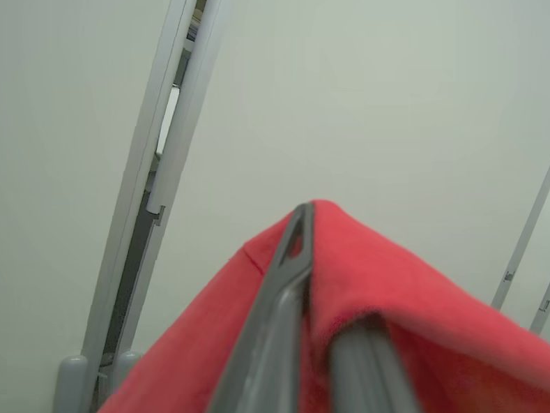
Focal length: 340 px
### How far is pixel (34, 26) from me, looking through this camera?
41.3 centimeters

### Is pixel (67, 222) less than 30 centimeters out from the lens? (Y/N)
N

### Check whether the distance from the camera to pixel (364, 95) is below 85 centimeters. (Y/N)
Y

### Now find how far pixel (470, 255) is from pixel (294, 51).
80.0 centimeters

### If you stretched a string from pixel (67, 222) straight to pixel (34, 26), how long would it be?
24.6 centimeters

